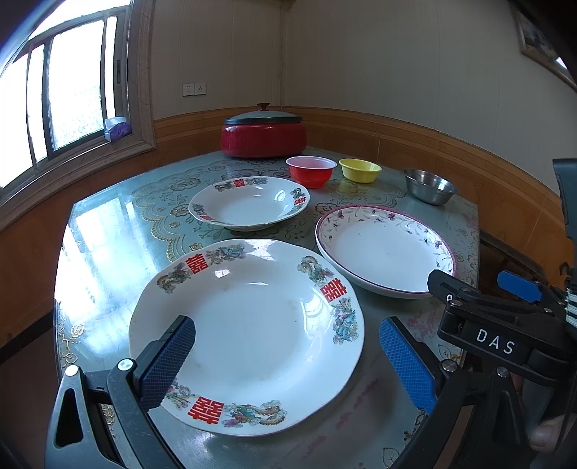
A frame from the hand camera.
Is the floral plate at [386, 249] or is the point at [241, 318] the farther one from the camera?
the floral plate at [386, 249]
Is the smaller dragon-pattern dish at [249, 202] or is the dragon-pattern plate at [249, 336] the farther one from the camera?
the smaller dragon-pattern dish
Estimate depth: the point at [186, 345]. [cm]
9.6 centimetres
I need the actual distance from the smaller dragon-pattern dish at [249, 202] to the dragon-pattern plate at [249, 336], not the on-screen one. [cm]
27.4 centimetres
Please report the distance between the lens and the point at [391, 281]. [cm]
25.2 centimetres
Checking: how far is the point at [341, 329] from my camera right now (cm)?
17.1 centimetres
